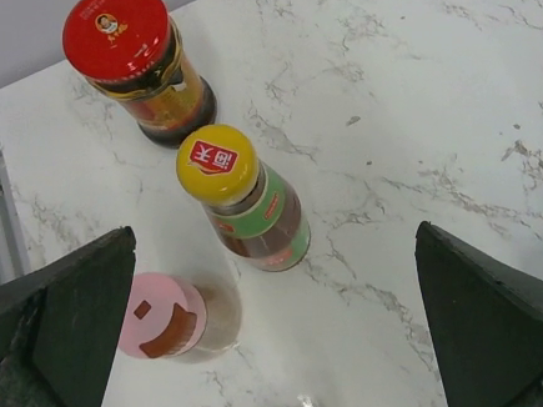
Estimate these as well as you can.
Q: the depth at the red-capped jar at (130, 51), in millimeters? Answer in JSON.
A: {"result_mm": 279}
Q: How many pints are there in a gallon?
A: Eight pints.
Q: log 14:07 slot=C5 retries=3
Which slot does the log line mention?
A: C5
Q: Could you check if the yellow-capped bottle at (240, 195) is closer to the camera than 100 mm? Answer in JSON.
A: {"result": false}
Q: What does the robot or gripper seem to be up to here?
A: Probably reaching to pick up a container.
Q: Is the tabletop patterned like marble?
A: Yes, white with grey veins.
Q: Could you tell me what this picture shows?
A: Two dark gripper fingers are open above a white marbled surface where three containers with red, yellow and pink lids stand in a row.
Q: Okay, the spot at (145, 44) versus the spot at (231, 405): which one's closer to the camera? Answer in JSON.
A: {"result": "spot at (145, 44)"}
